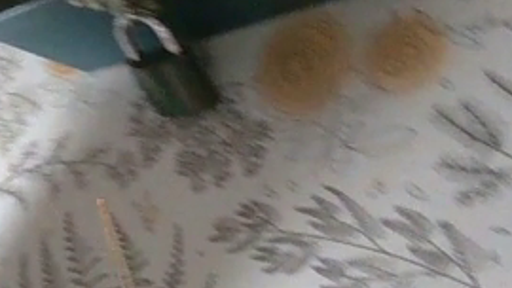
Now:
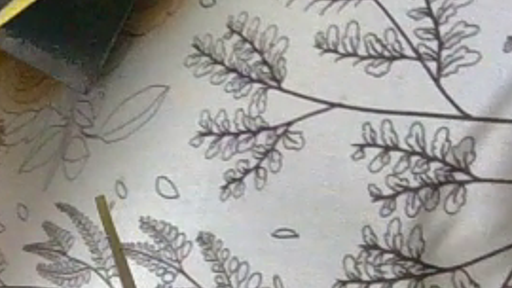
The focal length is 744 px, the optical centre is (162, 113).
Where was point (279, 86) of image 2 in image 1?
[499, 148]
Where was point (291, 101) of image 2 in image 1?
[506, 159]
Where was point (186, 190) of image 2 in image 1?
[431, 196]
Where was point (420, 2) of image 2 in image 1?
out of view
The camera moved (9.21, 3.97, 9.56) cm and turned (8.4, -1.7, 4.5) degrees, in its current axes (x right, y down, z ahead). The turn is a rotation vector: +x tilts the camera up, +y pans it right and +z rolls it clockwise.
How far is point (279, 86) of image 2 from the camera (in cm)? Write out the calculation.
In image 1: (499, 148)
Lens distortion: small
With the camera's turn undone = (499, 148) rotated by (-8.4, 1.7, -4.5) degrees = (538, 232)
Disparity in x = 538 - 279 = 259 px
Pixels from centre = 538 - 162 = 376 px
Depth = (focal length · move right - pixels from centre · move ahead) / disparity = (744 · 9.21 - 376 · 9.56) / 259 = (6852.24 - 3594.56) / 259 = 3257.68 / 259 = 12.6 cm
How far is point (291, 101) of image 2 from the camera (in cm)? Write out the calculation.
In image 1: (506, 159)
Lens distortion: small
With the camera's turn undone = (506, 159) rotated by (-8.4, 1.7, -4.5) degrees = (547, 242)
Disparity in x = 547 - 291 = 256 px
Pixels from centre = 547 - 162 = 385 px
Depth = (focal length · move right - pixels from centre · move ahead) / disparity = (744 · 9.21 - 385 · 9.56) / 256 = (6852.24 - 3680.6) / 256 = 3171.64 / 256 = 12.4 cm
